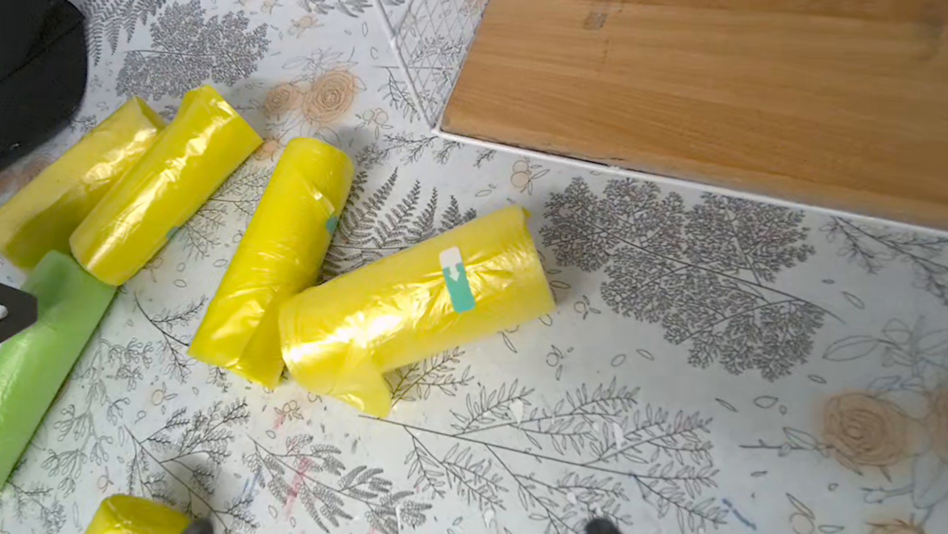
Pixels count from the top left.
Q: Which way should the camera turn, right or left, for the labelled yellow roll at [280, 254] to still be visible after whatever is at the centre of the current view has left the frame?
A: left
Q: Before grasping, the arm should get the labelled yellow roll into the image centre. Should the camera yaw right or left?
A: left
